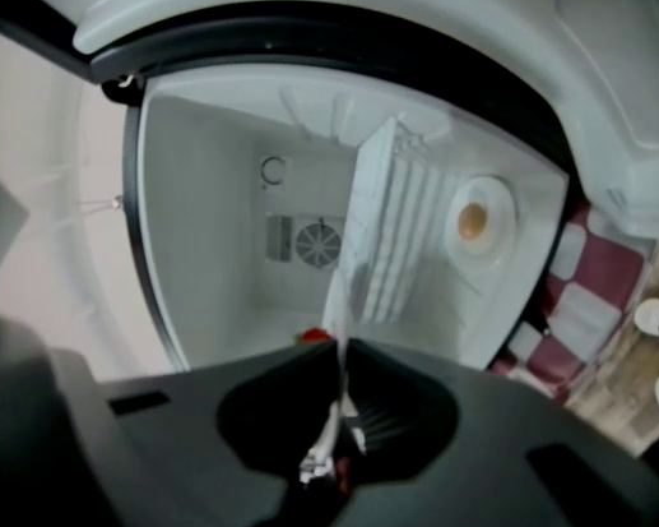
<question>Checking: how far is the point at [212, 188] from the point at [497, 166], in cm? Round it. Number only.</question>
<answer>35</answer>
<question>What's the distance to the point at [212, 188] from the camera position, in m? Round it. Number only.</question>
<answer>0.20</answer>
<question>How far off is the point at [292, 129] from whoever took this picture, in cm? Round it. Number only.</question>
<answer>20</answer>
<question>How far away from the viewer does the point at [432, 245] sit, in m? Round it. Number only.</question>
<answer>0.36</answer>
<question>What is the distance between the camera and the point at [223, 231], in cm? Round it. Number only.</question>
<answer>25</answer>
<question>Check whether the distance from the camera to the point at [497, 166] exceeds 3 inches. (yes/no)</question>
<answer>Yes.</answer>
